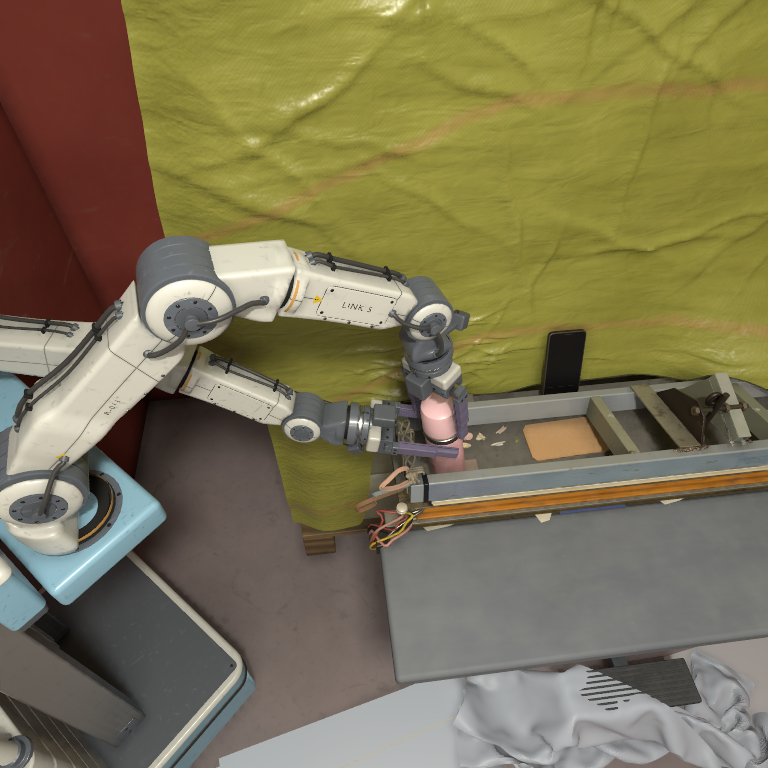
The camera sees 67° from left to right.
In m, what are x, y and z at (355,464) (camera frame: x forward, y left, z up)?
(1.331, 0.066, -0.185)

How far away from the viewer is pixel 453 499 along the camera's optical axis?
959mm

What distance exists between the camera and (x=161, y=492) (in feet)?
6.274

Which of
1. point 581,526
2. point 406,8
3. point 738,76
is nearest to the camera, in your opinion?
point 406,8

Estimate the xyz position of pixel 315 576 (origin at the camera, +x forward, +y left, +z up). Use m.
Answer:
(1.727, 0.205, -0.575)

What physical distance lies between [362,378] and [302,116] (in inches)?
19.44

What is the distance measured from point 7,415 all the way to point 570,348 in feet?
3.230

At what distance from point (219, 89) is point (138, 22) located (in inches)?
4.76

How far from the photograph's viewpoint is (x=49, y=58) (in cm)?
127.4

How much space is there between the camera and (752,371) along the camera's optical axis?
111.7cm

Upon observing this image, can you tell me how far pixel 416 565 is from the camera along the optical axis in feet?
3.150

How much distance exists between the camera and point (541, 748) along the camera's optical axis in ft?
4.532

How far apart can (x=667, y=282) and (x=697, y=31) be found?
424 mm

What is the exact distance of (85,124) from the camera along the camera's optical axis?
1.388m

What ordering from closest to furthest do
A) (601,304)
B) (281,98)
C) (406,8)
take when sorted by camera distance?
(406,8) < (281,98) < (601,304)

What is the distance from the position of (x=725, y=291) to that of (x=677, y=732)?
103.2 cm

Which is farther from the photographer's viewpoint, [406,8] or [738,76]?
[738,76]

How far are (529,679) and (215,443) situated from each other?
49.01 inches

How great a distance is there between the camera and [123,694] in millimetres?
1251

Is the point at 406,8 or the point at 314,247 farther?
the point at 314,247

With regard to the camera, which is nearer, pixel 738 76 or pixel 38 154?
pixel 738 76

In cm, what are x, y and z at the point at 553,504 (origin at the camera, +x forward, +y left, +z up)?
(101.5, -29.8, -21.2)

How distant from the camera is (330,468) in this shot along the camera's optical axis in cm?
132.9
